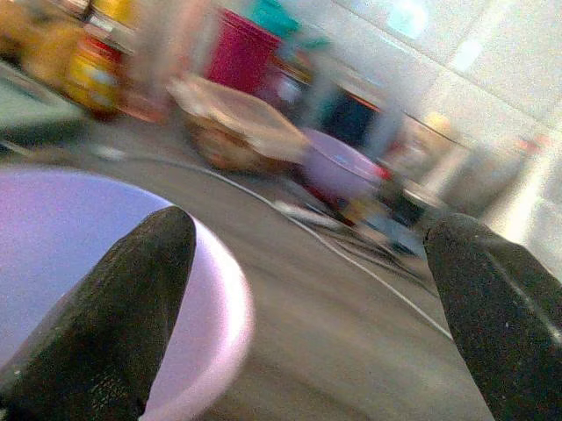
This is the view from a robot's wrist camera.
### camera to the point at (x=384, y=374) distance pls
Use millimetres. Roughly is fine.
approx. 260 mm

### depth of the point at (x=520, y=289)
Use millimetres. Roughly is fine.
approx. 65 mm

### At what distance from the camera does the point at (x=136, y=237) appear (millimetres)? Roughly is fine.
approx. 77 mm

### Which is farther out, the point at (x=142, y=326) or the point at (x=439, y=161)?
the point at (x=439, y=161)

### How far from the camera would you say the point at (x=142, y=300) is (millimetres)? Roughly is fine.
approx. 67 mm

